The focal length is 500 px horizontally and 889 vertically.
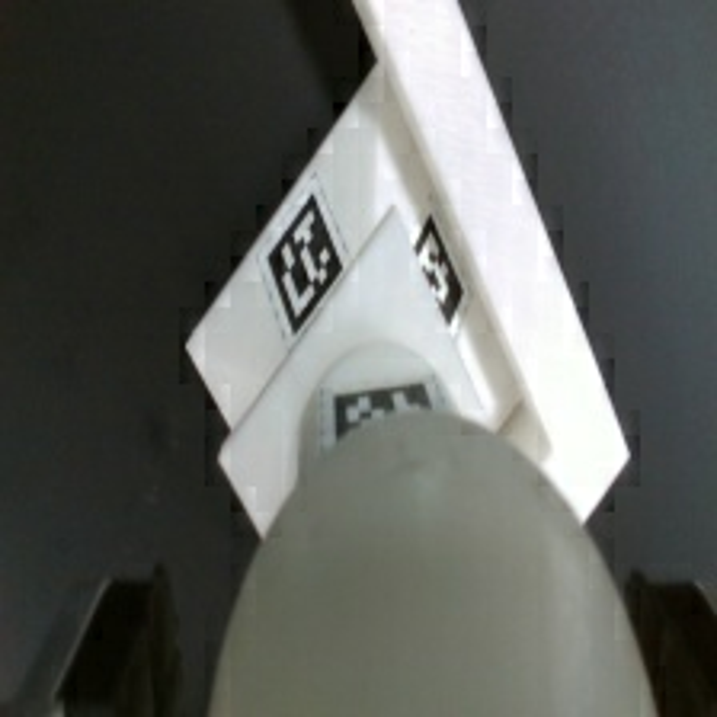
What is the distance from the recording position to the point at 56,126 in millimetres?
167

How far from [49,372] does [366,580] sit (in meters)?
0.160

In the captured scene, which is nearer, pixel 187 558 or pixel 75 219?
pixel 75 219

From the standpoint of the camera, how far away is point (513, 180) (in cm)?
15.0

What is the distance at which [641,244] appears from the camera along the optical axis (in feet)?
0.621

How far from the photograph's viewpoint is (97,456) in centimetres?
18.5

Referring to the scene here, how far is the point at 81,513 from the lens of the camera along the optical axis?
187mm

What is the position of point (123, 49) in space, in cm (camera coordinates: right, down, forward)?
(-7.8, -5.5, 16.5)

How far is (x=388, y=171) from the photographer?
163mm

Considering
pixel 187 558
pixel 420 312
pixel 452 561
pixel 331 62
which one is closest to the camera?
pixel 452 561

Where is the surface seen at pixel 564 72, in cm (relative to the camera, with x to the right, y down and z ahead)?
(7.1, -5.5, 17.8)

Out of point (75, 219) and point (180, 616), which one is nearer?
point (75, 219)

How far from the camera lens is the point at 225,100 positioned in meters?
0.170

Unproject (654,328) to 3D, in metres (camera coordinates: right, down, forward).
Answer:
(0.111, -0.005, 0.195)

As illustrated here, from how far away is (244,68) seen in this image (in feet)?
0.555

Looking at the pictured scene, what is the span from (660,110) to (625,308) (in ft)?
0.137

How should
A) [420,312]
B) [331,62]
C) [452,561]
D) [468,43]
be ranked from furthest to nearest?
[331,62], [468,43], [420,312], [452,561]

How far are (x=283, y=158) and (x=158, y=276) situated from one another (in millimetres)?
50

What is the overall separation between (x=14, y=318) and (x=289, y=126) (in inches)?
4.03

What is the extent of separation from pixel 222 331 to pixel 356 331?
68 mm

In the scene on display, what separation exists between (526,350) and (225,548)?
0.118 m

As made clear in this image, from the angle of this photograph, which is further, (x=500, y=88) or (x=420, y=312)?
(x=500, y=88)

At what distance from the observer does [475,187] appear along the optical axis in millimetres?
149
